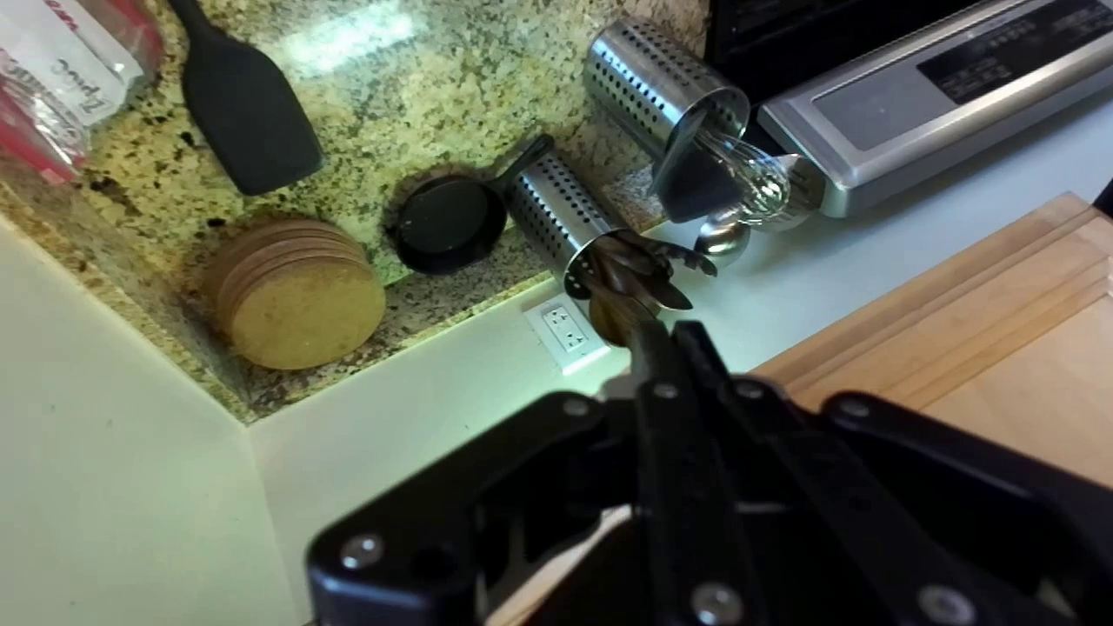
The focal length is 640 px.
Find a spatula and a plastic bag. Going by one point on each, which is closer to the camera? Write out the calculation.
Spatula: pixel (241, 101), depth ≈ 60.9 cm
Plastic bag: pixel (79, 44), depth ≈ 46.8 cm
Compare the depths: 46.8 < 60.9
Closer to the camera: plastic bag
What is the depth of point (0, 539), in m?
0.343
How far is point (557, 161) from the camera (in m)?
0.846
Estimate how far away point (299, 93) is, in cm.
64.9
